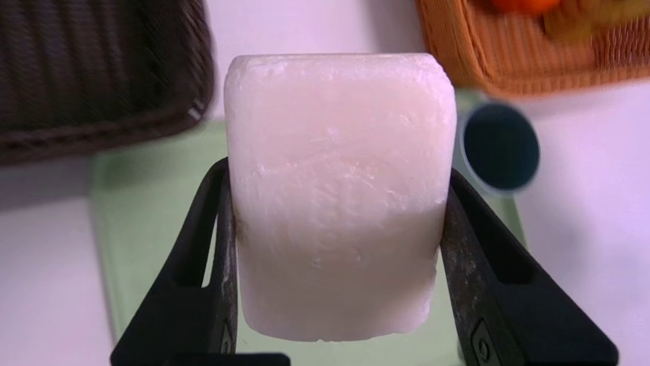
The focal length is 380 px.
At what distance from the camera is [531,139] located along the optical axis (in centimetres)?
29.7

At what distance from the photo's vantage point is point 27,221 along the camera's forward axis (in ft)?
0.879

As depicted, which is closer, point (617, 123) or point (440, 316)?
point (440, 316)

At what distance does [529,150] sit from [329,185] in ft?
0.818

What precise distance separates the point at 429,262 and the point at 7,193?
30.6 centimetres

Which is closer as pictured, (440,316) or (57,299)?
(57,299)

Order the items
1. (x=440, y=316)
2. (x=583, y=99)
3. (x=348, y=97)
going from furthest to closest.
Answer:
1. (x=583, y=99)
2. (x=440, y=316)
3. (x=348, y=97)

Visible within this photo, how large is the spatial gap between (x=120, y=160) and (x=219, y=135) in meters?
0.081

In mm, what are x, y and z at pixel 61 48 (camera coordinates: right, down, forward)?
(-209, -107, 288)

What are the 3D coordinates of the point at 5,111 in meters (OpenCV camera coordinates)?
(-0.240, -0.054, 0.269)

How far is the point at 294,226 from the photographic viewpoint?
108mm

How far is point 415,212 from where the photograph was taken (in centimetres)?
10.9

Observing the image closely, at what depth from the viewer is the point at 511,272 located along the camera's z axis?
9.2 centimetres

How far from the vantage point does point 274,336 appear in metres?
0.122

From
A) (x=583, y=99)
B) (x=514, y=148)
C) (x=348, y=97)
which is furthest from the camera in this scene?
(x=583, y=99)

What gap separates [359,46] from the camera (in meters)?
0.384

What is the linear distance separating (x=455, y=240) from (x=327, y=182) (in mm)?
38

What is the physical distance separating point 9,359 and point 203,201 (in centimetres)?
26.5

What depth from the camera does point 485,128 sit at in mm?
323

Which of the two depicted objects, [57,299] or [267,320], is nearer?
[267,320]

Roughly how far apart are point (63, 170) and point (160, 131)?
0.124 metres

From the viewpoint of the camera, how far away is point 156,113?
0.219 m

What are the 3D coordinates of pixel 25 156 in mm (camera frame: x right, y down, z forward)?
(-159, -14, 192)
